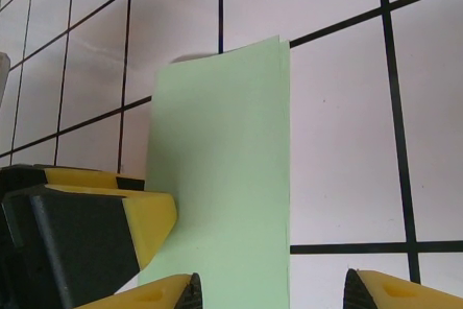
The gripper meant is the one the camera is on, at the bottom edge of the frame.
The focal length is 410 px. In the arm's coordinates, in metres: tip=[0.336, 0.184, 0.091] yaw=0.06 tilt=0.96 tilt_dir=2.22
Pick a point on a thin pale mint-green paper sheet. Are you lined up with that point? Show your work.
Thin pale mint-green paper sheet: pixel (219, 137)
Going straight down, the gripper lands at: (408, 279)
Error right in the picture ≈ -0.097 m
Error up in the picture ≈ 0.075 m
Picture right, in the arm's axes = (cos(yaw), sin(yaw)) = (cos(0.06), sin(0.06)) = (0.998, 0.060)
Picture up, in the arm's axes = (-sin(yaw), cos(yaw)) = (-0.060, 0.998)
Move = error right * picture right + error up * picture up = -0.097 * (0.998, 0.060) + 0.075 * (-0.060, 0.998) = (-0.101, 0.069) m
Goal = tip + move = (0.336, 0.184) + (-0.101, 0.069) = (0.235, 0.253) m
Distance to move = sqrt((-0.101)^2 + 0.069^2) = 0.122 m
Lined up (within 0.02 m)? 0.122 >= 0.02, so no
